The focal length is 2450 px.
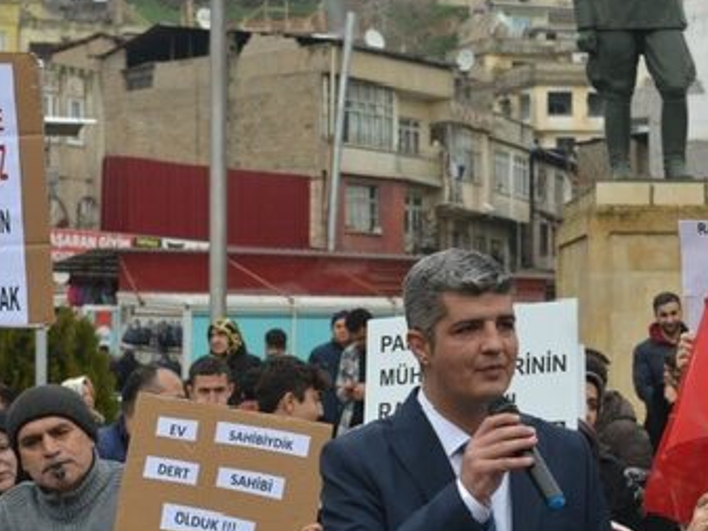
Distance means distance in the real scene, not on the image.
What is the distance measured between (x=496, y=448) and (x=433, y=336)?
1.27 feet

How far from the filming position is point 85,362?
69.1 feet

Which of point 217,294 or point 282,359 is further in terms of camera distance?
point 217,294

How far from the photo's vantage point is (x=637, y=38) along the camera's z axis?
1644 cm

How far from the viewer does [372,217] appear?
73.8 m

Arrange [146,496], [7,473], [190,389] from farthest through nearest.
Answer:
[190,389] → [7,473] → [146,496]

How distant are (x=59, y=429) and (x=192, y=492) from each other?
41 centimetres

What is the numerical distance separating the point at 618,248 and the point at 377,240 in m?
56.0

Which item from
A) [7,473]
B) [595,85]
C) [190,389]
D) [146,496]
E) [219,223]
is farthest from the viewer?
[219,223]

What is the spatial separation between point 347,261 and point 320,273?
0.46 metres

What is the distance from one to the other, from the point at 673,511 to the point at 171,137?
6410 cm

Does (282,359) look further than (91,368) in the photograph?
No

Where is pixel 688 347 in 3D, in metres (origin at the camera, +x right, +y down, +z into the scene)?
(1.15, 0.28, 8.40)

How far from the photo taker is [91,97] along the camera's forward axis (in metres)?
75.8

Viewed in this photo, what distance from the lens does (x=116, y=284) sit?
3929cm

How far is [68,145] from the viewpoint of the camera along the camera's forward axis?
7585 centimetres

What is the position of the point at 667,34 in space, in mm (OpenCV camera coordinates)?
(2090, -1543, 16377)

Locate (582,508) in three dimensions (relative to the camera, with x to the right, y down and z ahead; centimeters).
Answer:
(44, 46, 466)

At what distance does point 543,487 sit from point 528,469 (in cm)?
6

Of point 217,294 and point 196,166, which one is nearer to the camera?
point 217,294

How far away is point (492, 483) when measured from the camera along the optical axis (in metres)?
4.27

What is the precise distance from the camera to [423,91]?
7324 cm

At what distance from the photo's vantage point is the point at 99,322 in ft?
116
